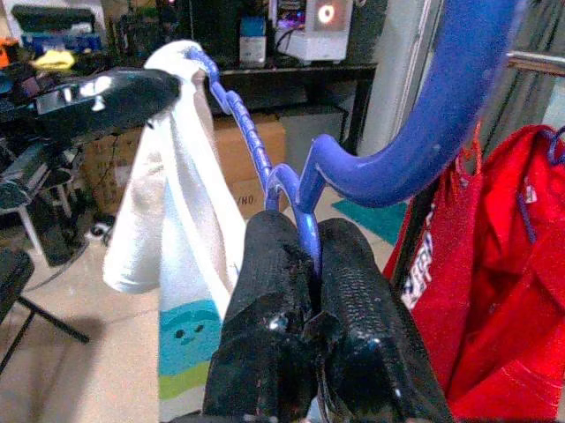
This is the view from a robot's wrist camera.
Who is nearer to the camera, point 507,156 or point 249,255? point 249,255
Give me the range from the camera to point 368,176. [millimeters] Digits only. 60
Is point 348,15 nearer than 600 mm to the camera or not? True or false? False.
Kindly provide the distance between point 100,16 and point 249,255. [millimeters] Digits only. 1703
